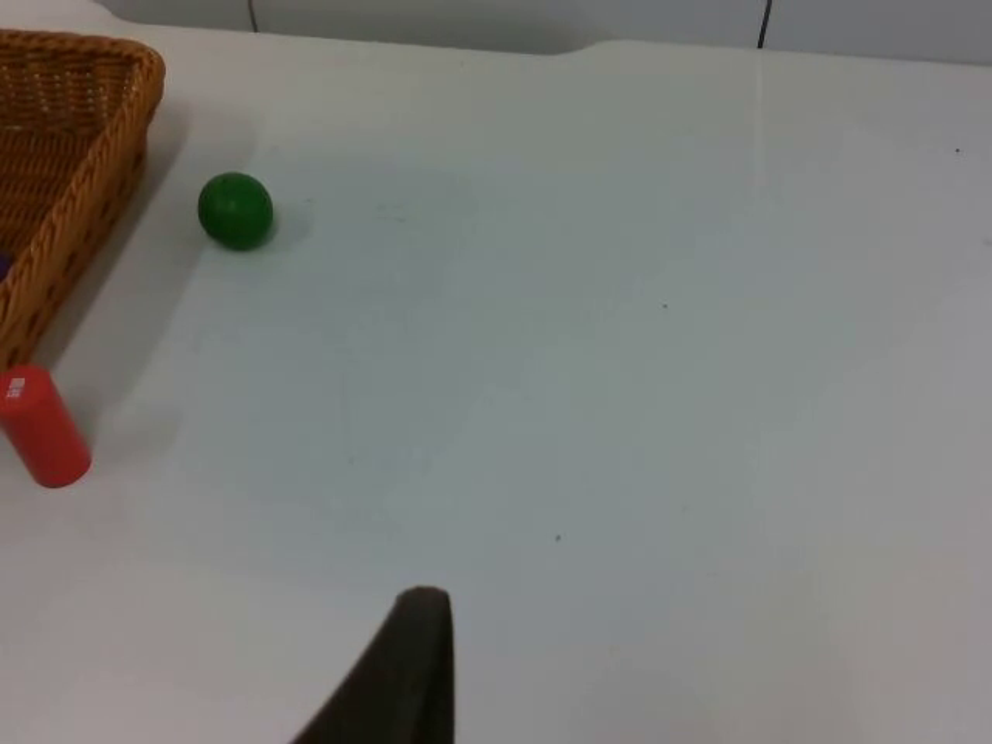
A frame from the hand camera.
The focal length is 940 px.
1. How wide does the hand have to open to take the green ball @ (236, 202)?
About 4.1cm, judging by the image.
